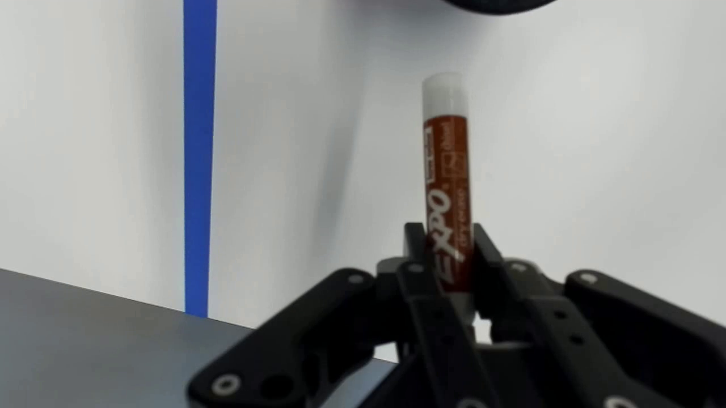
Q1. Identify whichever of the spot at pixel (304, 63) and the spot at pixel (521, 266) lies farther from the camera. Answer in a sentence.
A1. From the camera's viewpoint, the farther of the spot at pixel (304, 63) and the spot at pixel (521, 266) is the spot at pixel (304, 63).

Q2. How far into the scene is the spot at pixel (207, 277), counting from the camera? Answer in a sentence.
A2. The camera depth at the spot at pixel (207, 277) is 0.398 meters.

Q3. how far between the spot at pixel (176, 144) and the spot at pixel (112, 245)
Answer in a sentence.
A3. The 3D distance between the spot at pixel (176, 144) and the spot at pixel (112, 245) comes to 0.135 meters.

Q4. the depth at the spot at pixel (112, 245)? Answer in a sentence.
A4. The camera sees the spot at pixel (112, 245) at a depth of 0.396 meters.

Q5. Compute the depth of the spot at pixel (341, 232) in camera coordinates. Answer in a sentence.
A5. In camera coordinates, the spot at pixel (341, 232) has a depth of 0.356 meters.

Q6. Give the depth of the spot at pixel (176, 144) relative to the camera. Answer in a sentence.
A6. Seen from the camera, the spot at pixel (176, 144) lies at a depth of 0.340 meters.

